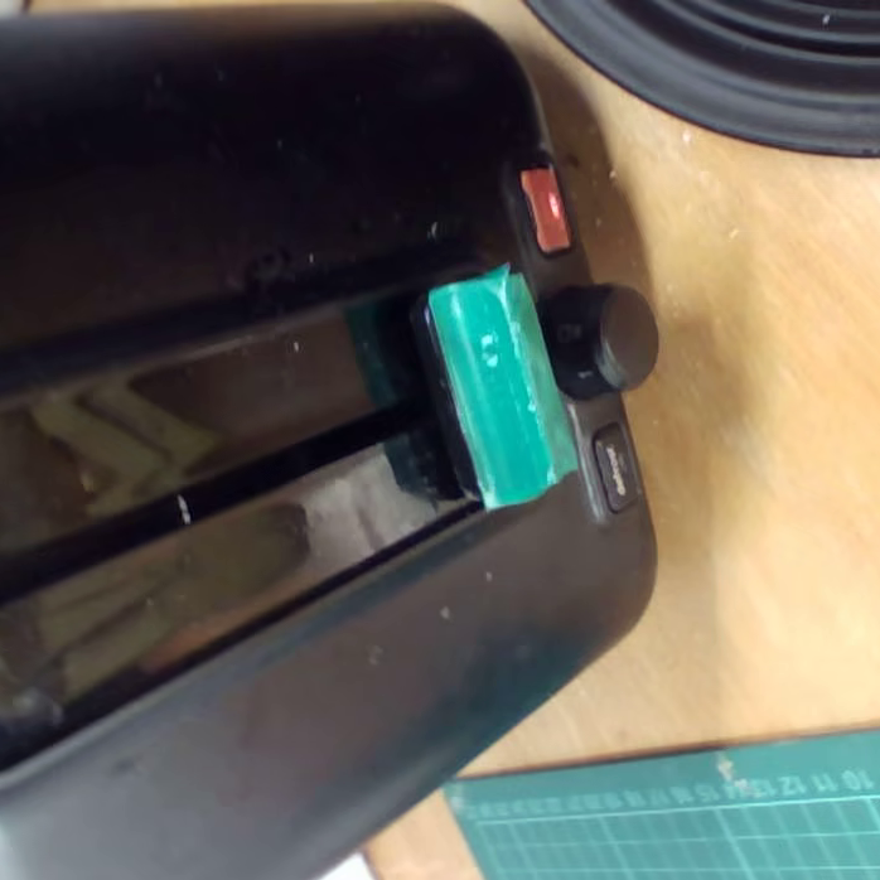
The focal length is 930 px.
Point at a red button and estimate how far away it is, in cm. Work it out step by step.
Location: (540, 184)
Edges: (535, 167), (557, 251)
Size in pixels = sqrt((557 - 535)^2 + (251 - 167)^2) = 87 px
Real size ≈ 2.7 cm
Distance = focal length * real size / size in pixels = 930 * 2.7 / 87 = 28.9 cm
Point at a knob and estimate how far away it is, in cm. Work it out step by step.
Location: (602, 332)
Edges: (591, 286), (613, 391)
Size in pixels = sqrt((613 - 591)^2 + (391 - 286)^2) = 107 px
Real size ≈ 3.3 cm
Distance = focal length * real size / size in pixels = 930 * 3.3 / 107 = 28.7 cm
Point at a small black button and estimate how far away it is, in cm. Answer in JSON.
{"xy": [613, 451], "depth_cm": 31.8}
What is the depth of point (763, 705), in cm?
37.7
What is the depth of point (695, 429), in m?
0.35
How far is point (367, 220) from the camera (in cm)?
25.1
